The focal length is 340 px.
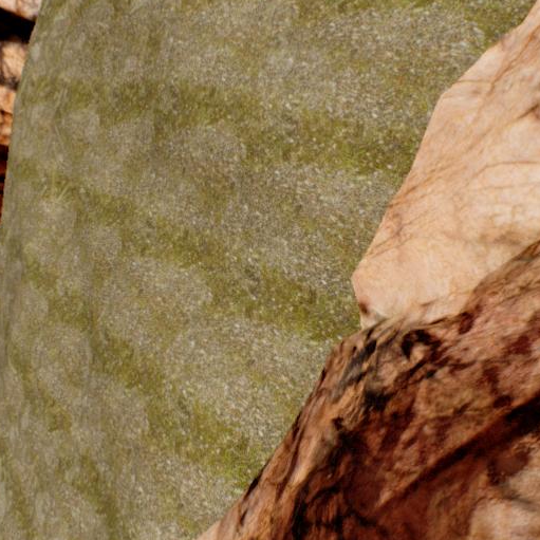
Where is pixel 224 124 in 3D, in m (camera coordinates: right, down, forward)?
(-1.00, -3.13, 7.36)

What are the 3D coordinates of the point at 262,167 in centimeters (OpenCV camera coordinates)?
(-17, -206, 689)

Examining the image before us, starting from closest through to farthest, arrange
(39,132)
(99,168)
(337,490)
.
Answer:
(337,490), (99,168), (39,132)

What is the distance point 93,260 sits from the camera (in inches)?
371

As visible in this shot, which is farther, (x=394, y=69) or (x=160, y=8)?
(x=160, y=8)

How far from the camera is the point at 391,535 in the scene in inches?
88.4

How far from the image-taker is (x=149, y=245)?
8363 millimetres

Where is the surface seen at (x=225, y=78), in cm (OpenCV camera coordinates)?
(-100, -421, 757)

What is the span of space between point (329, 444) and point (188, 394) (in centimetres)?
325

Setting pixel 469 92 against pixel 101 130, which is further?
pixel 101 130

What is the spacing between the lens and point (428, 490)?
2.38 meters

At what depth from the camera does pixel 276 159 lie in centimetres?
675

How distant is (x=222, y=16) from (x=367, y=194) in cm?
566

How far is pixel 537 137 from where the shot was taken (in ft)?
14.3

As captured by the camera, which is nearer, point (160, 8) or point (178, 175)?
point (178, 175)

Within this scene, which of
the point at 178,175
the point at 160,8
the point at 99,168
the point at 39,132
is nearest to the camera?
the point at 178,175

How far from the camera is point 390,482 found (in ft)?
9.19

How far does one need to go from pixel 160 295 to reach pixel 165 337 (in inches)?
40.5

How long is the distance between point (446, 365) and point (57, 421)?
10352 millimetres

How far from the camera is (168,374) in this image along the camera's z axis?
23.1ft

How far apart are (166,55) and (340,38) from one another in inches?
175

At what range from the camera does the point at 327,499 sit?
3484mm

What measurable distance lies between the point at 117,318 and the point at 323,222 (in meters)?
5.63
